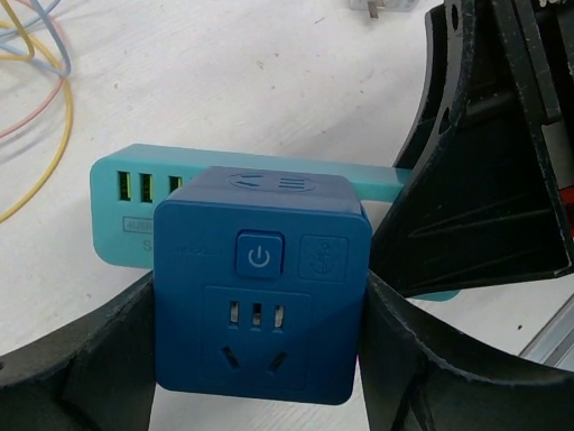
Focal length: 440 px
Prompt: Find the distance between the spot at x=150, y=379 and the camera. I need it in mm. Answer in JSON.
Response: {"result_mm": 124}

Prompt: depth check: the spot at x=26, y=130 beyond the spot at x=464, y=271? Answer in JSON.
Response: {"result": true}

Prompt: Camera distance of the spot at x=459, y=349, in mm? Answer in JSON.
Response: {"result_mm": 81}

